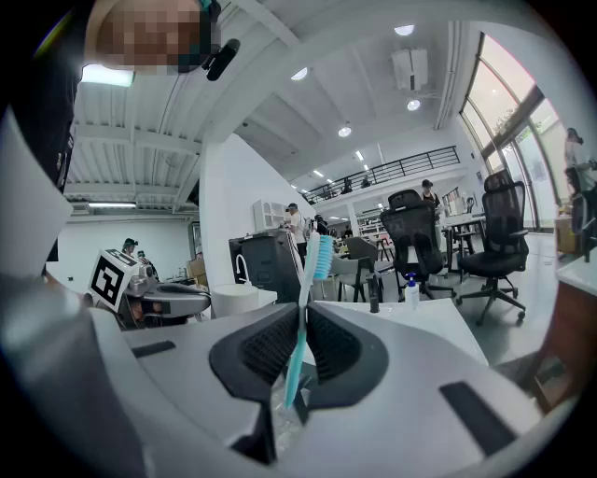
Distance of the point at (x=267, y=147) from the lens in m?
5.96 m

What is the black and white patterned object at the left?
It is a white cube with a black square marker pattern on it.

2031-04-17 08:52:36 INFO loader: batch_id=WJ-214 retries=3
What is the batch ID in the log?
The batch ID is WJ-214.

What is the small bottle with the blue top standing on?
It is standing on a white tabletop.

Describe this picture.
A gripper holds a teal and white toothbrush in a bright, white-walled workspace with office chairs, tables and several people in the background.

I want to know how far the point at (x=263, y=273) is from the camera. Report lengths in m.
1.49 m

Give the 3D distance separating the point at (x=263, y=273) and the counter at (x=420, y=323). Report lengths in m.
1.41 m

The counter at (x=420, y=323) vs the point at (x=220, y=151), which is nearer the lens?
the counter at (x=420, y=323)

